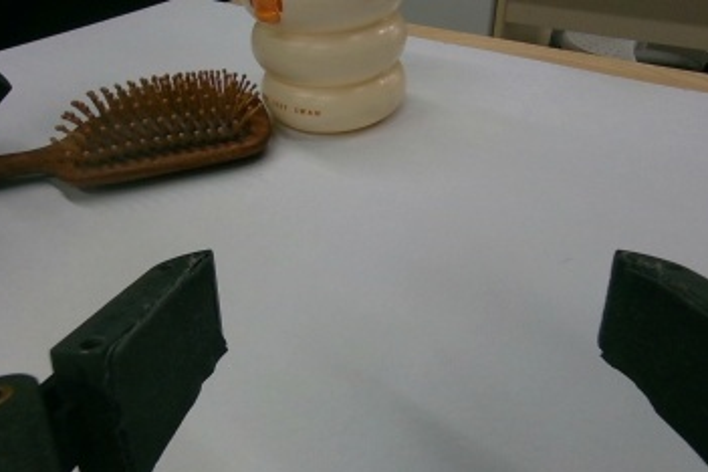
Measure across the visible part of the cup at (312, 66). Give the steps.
Physical span ≈ 9.2 cm
Edge pixels: (261, 66), (402, 66)
Apparent span = 402 − 261 = 141 px
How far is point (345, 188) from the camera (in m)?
0.250
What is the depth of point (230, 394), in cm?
16.0
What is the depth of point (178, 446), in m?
0.146
